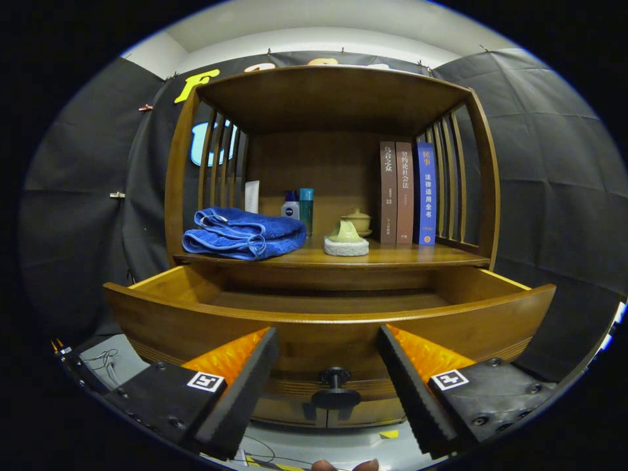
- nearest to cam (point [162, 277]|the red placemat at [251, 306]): no red placemat in this image
- farthest of point [371, 115] and point [430, 353]: point [371, 115]
- lens-to-folded blue towel distance: 323 mm
- point [221, 167] depth from viewpoint: 480 mm
- the cabinet at [331, 97] depth (from camera): 377 mm
